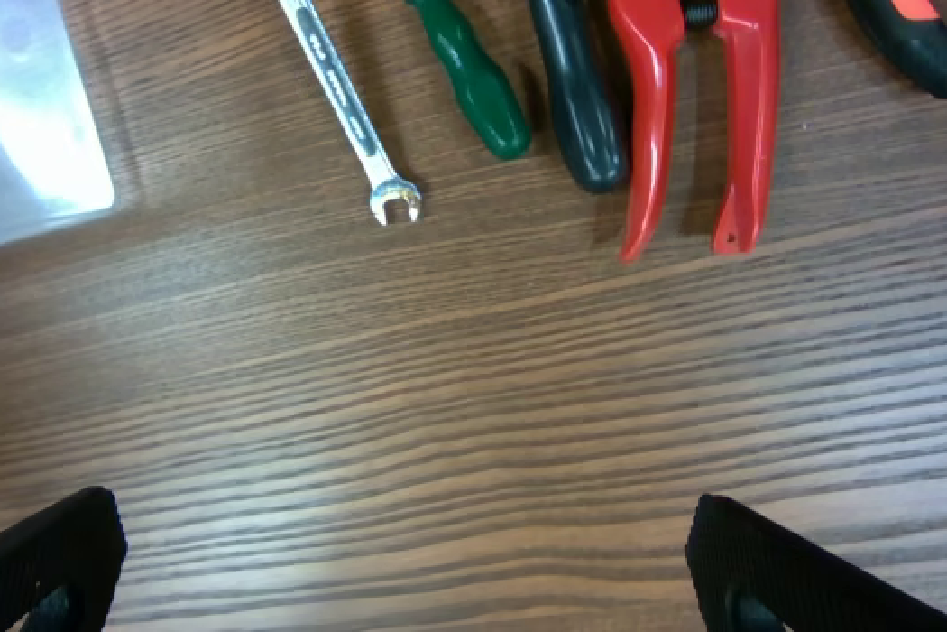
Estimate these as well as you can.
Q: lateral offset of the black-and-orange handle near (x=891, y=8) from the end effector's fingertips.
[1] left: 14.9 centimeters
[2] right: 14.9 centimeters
2

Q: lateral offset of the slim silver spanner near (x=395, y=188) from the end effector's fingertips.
left: 0.4 centimeters

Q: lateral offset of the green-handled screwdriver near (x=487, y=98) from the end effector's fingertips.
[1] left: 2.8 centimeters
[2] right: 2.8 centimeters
2

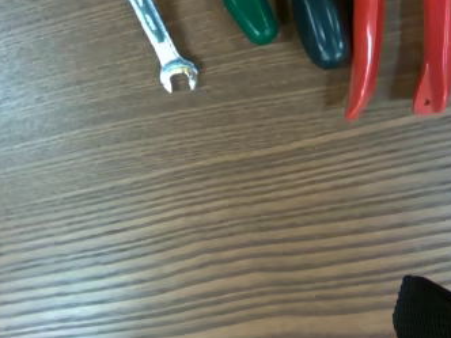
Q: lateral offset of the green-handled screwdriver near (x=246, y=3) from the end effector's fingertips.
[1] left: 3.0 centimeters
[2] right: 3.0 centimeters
2

